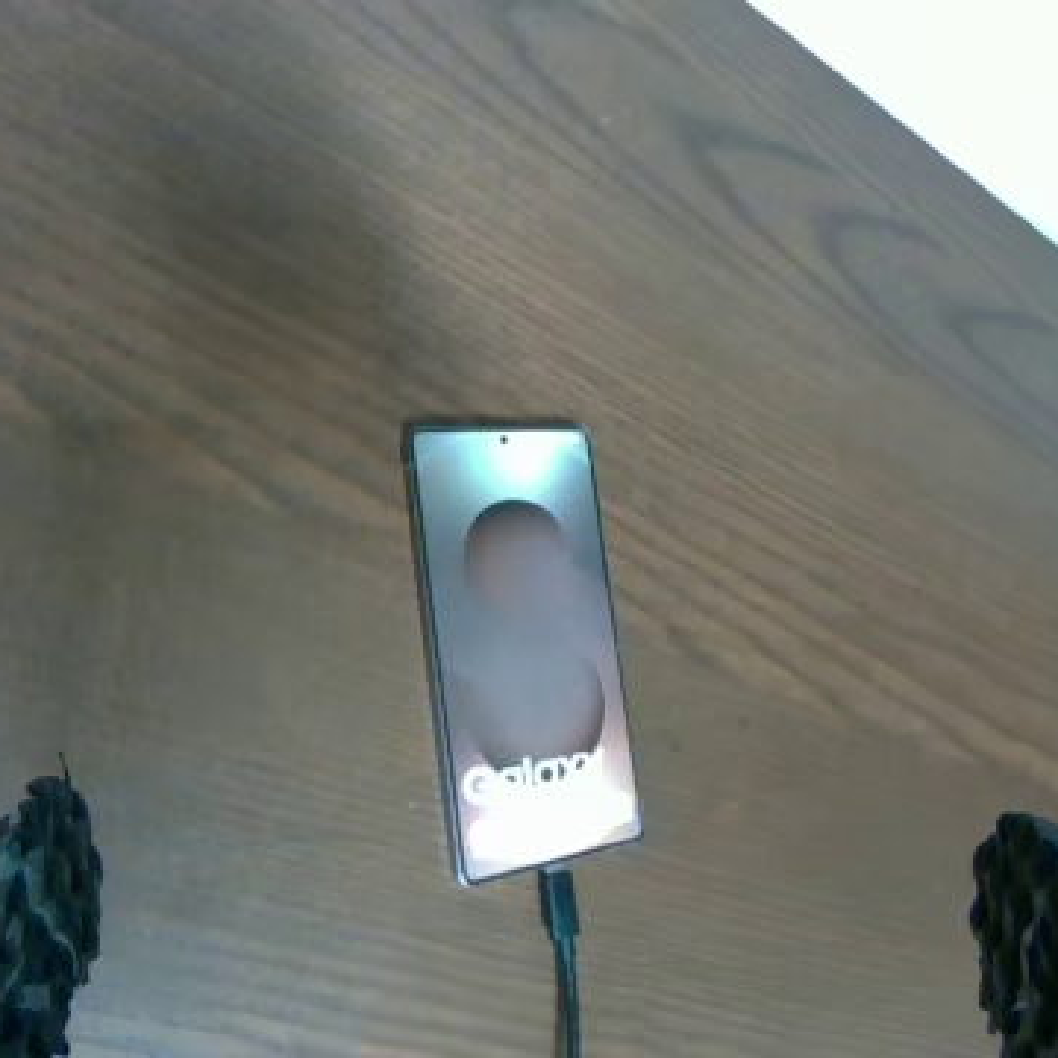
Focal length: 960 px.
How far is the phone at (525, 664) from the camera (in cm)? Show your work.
Actual span ≈ 16.2 cm
Edges: (497, 423), (548, 861)
Span in pixels = √((548 - 497)² + (861 - 423)²) = 441 px
Distance = focal length · actual span / span in pixels = 960 · 16.2 / 441 = 35.3 cm
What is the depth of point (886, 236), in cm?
52.6
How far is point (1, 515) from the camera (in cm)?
28.0
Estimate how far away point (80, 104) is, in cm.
31.3
